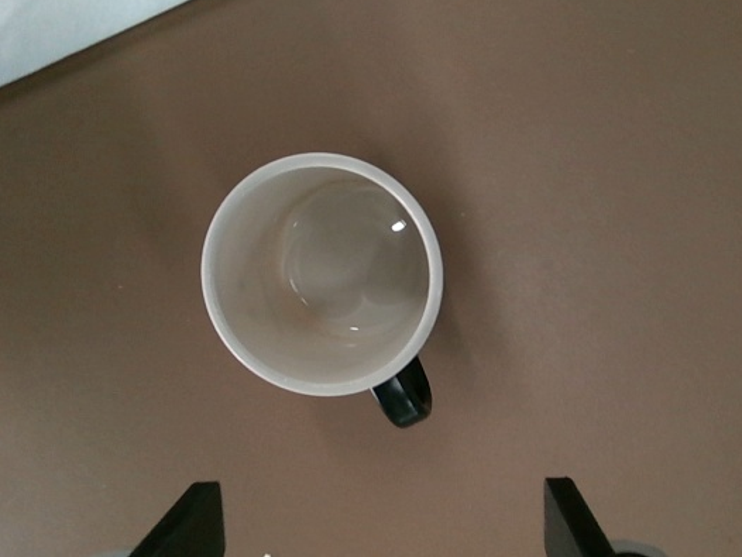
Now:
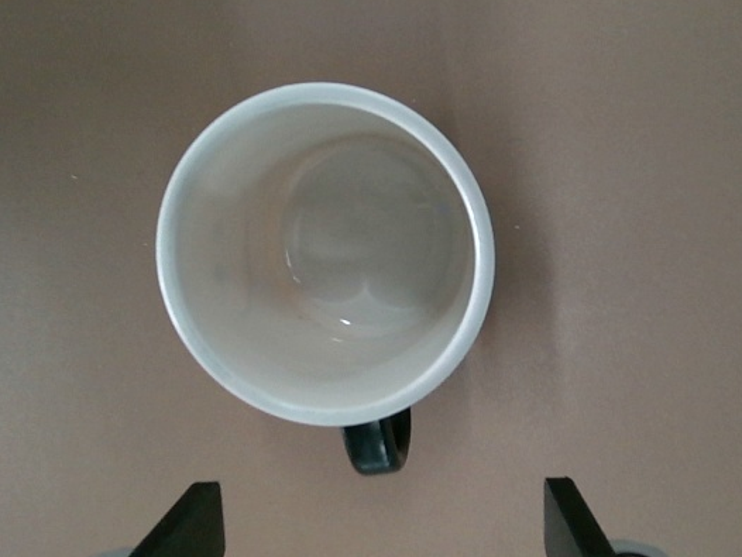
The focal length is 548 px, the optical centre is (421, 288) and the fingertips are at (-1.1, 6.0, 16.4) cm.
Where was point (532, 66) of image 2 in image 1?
[433, 92]
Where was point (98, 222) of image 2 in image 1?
[147, 313]
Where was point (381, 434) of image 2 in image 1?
[406, 394]
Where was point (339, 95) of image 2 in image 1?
[299, 161]
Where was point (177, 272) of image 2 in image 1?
[224, 318]
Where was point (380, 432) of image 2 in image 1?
[404, 393]
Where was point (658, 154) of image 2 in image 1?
[548, 124]
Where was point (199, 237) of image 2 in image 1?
[231, 290]
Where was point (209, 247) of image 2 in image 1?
[240, 296]
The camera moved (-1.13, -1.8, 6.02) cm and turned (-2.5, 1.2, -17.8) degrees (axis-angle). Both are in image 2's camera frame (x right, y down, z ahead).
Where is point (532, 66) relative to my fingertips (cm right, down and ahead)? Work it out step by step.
Match in image 1: (433, 92)
Lens distortion: small
Corrected for the turn = (433, 92) rotated by (2.5, -1.2, 17.8) degrees = (486, 77)
Shift in x = 486 - 532 = -46 px
Pixels from centre = 486 - 421 = 65 px
Depth = (focal length * move right - pixels from centre * move ahead) / shift = (548 * (-1.13) - 65 * 6.02) / (-46) = (-619.24 - 391.3) / (-46) = -1010.54 / (-46) = 22.0 cm
Right of the camera = (x - centre x) * depth / focal length = (532 - 421) * 22.0 / 548 = 4.5 cm
Down from the camera = (y - centre y) * depth / focal length = (66 - 288) * 22.0 / 548 = -8.9 cm
Offset = (right, down, depth) - fingertips = (4.5, -8.9, 22.0) - (-1.1, 6.0, 16.4) = (5.6, -14.9, 5.6) cm
Is that point where the fingertips would close? no
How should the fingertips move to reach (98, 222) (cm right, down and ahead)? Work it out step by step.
Match in image 1: (147, 313)
Lens distortion: small
Corrected for the turn = (147, 313) rotated by (2.5, -1.2, 17.8) degrees = (141, 202)
Shift in x = 141 - 98 = 43 px
Pixels from centre = 141 - 421 = -280 px
Depth = (focal length * move right - pixels from centre * move ahead) / shift = (548 * (-1.13) - (-280) * 6.02) / 43 = (-619.24 - (-1685.6)) / 43 = 1066.36 / 43 = 24.8 cm
Right of the camera: about -14.7 cm
Down from the camera: about -3.1 cm
Offset = (right, down, depth) - fingertips = (-14.7, -3.1, 24.8) - (-1.1, 6.0, 16.4) = (-13.6, -9.1, 8.4) cm
Is that point where the fingertips would close? no
